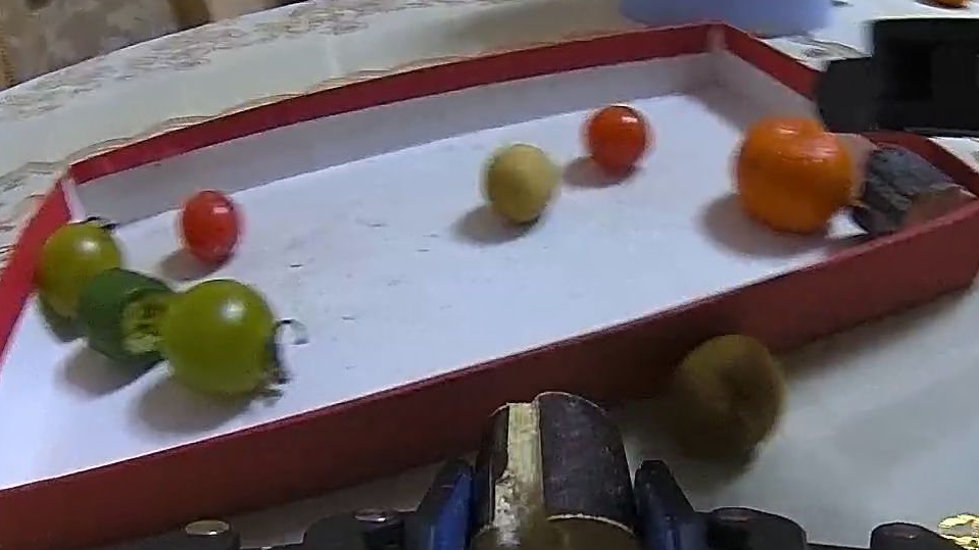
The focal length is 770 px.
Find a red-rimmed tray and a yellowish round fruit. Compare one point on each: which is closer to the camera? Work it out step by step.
Red-rimmed tray: pixel (439, 313), depth: about 23.5 cm
Yellowish round fruit: pixel (519, 180), depth: about 26.3 cm
Depths: 23.5 < 26.3
Answer: red-rimmed tray
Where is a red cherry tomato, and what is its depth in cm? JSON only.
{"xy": [206, 217], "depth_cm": 25.9}
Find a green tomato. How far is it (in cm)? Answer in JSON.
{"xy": [82, 249], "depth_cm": 23.0}
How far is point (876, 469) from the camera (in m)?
0.17
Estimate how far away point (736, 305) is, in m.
0.18
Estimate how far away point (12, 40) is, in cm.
73.8
